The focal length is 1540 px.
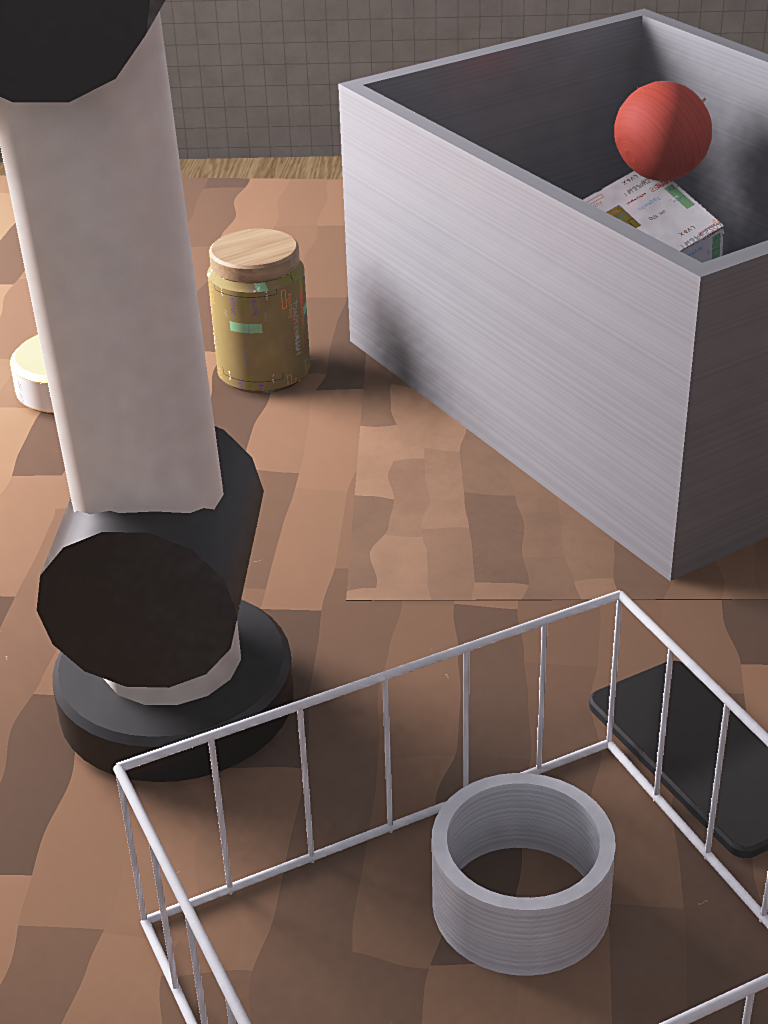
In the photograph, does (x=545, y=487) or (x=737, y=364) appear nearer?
(x=737, y=364)

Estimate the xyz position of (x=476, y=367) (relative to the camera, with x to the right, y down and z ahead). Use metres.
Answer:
(0.068, -0.106, 1.128)

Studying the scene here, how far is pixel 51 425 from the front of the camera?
1.19 metres

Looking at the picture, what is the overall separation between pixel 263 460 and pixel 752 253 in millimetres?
403

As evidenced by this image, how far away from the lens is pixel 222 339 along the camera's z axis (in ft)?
3.94

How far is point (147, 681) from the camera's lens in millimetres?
840

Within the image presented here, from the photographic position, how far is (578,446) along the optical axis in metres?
1.05

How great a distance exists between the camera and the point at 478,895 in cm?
73.7

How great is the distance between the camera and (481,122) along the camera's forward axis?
4.059 feet

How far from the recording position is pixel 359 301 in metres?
1.25

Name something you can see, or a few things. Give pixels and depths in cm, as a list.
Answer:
- phone [694,751]: 86.9 cm

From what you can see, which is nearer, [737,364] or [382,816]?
[382,816]

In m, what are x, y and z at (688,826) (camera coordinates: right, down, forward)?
(0.164, 0.169, 0.827)

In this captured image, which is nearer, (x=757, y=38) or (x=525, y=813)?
(x=525, y=813)

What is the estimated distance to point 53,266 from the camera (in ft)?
2.37

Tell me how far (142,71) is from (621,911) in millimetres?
472

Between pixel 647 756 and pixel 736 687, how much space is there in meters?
0.09

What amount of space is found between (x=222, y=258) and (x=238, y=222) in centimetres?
33.4
